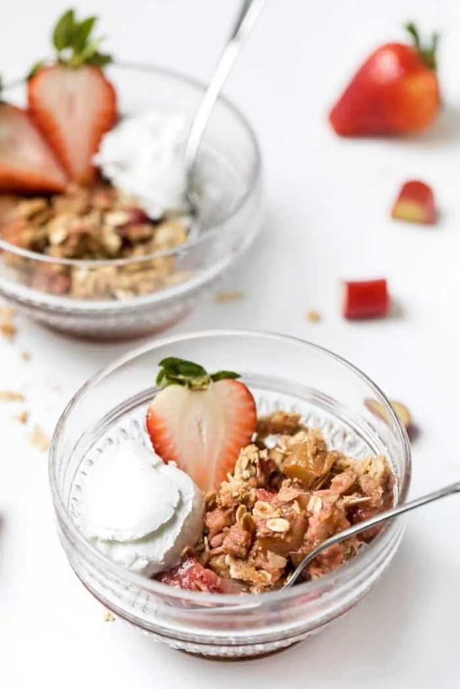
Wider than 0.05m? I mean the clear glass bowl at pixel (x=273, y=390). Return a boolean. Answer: True
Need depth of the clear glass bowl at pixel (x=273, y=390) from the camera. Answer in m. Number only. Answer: 0.604
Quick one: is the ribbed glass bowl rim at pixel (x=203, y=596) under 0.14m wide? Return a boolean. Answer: True
